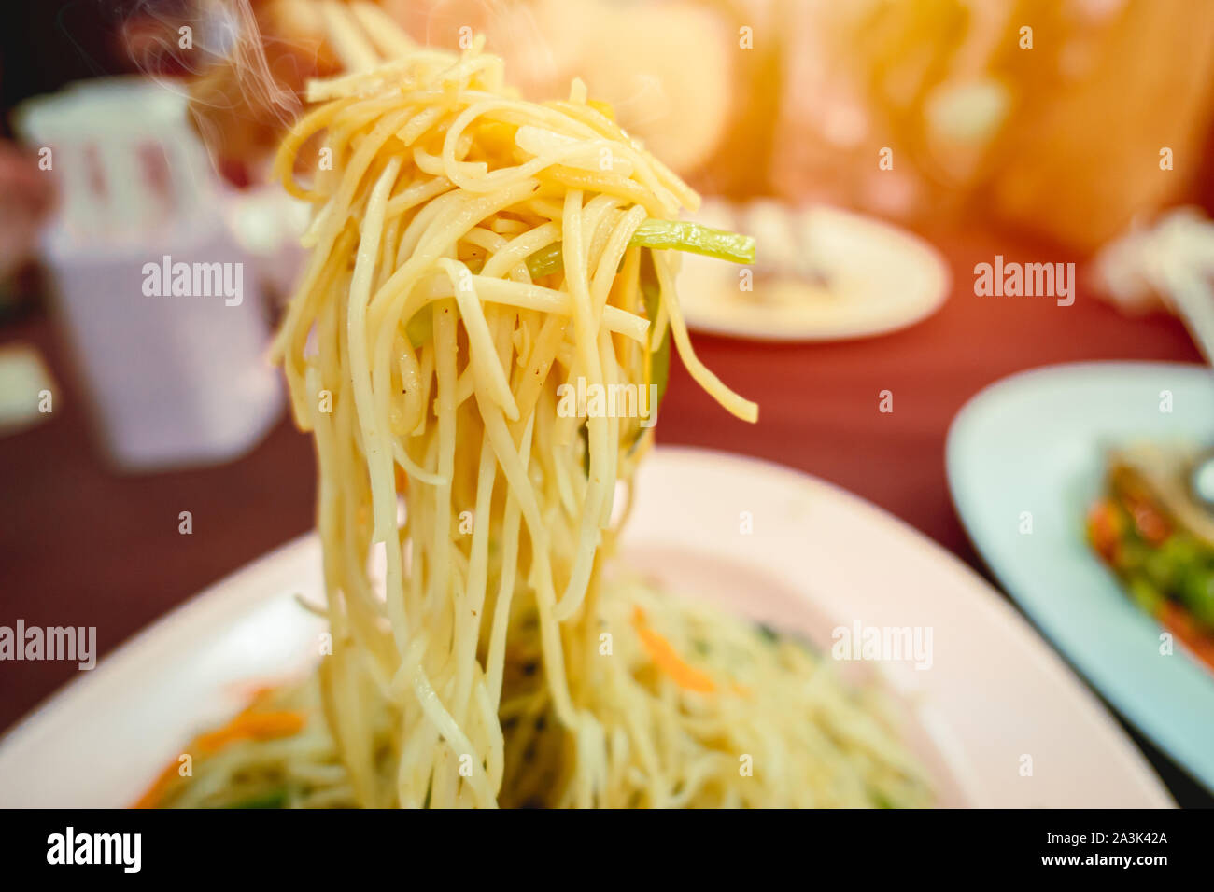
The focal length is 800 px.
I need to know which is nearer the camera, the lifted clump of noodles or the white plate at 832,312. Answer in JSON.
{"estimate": "lifted clump of noodles"}
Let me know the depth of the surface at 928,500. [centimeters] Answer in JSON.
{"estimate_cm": 28.7}
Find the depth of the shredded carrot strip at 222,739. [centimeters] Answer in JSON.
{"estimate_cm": 20.9}
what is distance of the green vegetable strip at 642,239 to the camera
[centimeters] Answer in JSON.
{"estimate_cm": 14.8}
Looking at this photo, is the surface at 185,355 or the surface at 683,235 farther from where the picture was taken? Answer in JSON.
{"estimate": "surface at 185,355"}
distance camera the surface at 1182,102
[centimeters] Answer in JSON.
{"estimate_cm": 45.5}
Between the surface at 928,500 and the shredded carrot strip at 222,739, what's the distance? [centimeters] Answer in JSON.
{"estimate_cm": 23.6}
